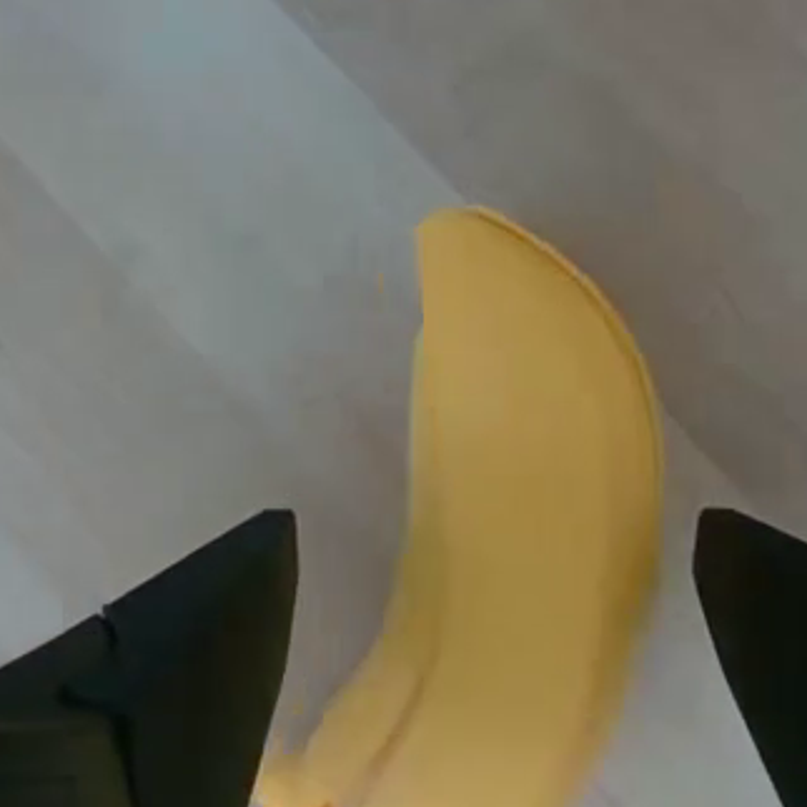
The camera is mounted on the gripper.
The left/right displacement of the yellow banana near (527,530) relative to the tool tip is 0.1 in right.
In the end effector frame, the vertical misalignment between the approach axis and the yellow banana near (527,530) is 0.2 in up.
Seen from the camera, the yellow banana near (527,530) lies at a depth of 4.2 in.
